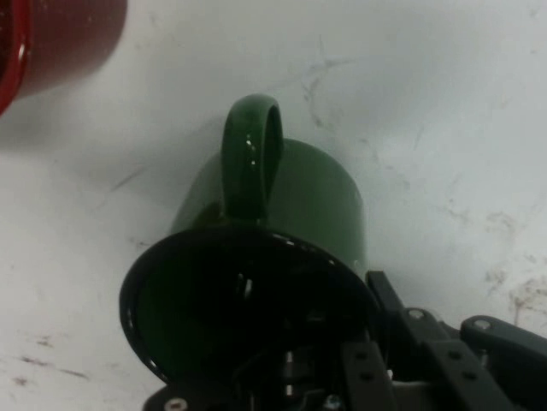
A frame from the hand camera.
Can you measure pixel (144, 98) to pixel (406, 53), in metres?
about 0.133 metres

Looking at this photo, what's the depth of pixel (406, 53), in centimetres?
about 23.9 centimetres

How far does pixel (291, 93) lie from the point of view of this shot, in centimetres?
about 25.5 centimetres

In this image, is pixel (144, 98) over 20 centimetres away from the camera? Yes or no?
yes

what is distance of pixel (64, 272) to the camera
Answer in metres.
about 0.325 metres

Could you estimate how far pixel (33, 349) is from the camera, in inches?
about 14.0 inches

